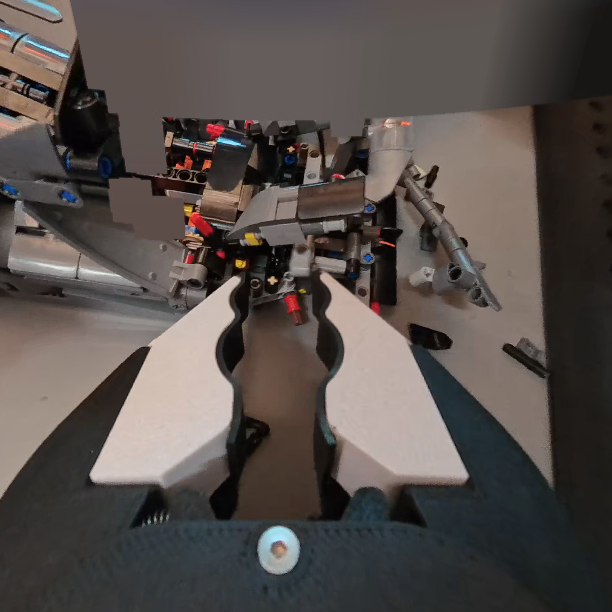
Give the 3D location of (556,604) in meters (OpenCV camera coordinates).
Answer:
(0.034, 0.041, 0.049)

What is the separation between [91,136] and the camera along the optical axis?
0.285 feet

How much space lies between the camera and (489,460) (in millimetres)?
68

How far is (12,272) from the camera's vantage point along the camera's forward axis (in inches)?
5.48

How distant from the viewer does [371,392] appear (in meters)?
0.080

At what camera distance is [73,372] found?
0.153 metres

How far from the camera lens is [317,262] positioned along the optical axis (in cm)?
16.0

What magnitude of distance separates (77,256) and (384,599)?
0.144 m

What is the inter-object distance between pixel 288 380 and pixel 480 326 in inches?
4.41

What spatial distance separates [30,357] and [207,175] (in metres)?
0.119

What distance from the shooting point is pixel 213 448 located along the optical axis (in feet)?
0.217

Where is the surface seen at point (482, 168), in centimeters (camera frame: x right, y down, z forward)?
(11.7, -9.3, 24.5)

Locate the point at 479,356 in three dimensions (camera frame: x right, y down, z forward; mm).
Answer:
(91, 27, 191)

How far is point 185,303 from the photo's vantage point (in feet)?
0.475

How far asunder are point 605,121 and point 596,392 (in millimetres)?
190

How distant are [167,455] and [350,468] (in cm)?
3.6

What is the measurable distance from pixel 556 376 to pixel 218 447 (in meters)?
0.189

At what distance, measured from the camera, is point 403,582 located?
0.152 ft
